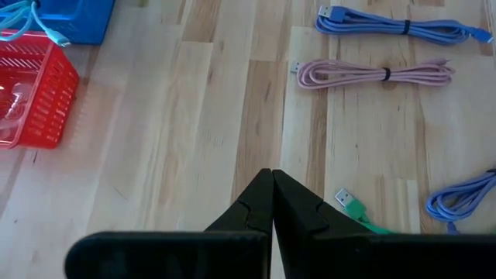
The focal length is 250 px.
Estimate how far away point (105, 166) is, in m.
0.258
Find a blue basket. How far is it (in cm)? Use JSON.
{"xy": [78, 18], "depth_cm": 25.5}
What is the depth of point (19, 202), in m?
0.251
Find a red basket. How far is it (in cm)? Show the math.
Position in the image: (39, 74)
Edges: (39, 32), (39, 147)
Size in the image = 147 − 32 = 115 px
Real size ≈ 10.8 cm
Depth = focal length × real size ÷ size in the image = 250 × 10.8 ÷ 115 = 23.5 cm
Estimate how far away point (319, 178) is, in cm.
24.4
